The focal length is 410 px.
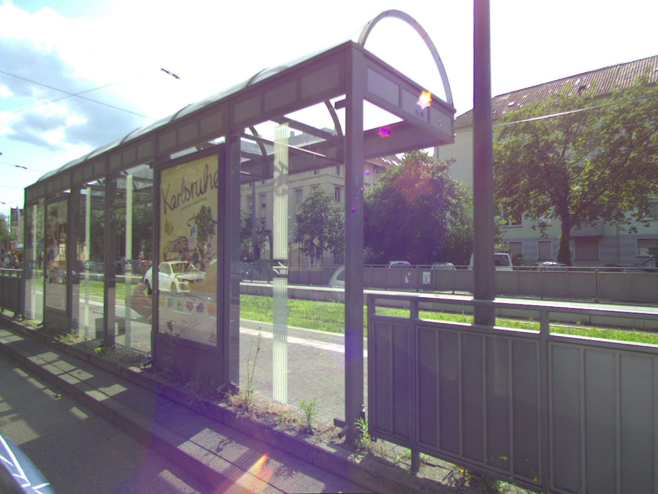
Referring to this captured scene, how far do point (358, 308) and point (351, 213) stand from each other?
30.7ft

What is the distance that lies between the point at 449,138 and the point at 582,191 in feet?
71.3

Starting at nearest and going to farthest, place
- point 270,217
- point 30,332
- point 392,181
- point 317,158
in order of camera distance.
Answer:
1. point 270,217
2. point 317,158
3. point 30,332
4. point 392,181

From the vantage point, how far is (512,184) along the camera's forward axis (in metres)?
24.0

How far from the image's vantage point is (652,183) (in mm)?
22014

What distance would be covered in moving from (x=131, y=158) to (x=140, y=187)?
3585 mm

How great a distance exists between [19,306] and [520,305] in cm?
1126

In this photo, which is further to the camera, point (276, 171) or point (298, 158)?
point (298, 158)

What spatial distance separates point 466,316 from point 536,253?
2995cm

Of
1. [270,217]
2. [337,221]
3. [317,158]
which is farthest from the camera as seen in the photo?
[317,158]

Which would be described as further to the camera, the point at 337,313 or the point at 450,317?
the point at 337,313

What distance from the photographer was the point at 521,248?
36.9m

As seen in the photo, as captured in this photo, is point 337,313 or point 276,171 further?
point 337,313

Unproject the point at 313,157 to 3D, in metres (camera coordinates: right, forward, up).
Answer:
(-0.19, 5.07, 1.08)

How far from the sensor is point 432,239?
2978cm

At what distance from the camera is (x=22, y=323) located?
7612mm

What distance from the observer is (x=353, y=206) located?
103 inches

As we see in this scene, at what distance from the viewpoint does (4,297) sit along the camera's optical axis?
30.1 feet

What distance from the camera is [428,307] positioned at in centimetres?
1215

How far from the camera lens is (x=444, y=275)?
1446cm

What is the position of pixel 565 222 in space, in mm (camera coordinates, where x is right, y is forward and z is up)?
(20074, 34570, 2005)

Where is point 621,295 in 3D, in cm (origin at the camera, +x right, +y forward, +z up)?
(793, 1103, -128)

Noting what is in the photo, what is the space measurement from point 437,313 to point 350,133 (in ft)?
29.7
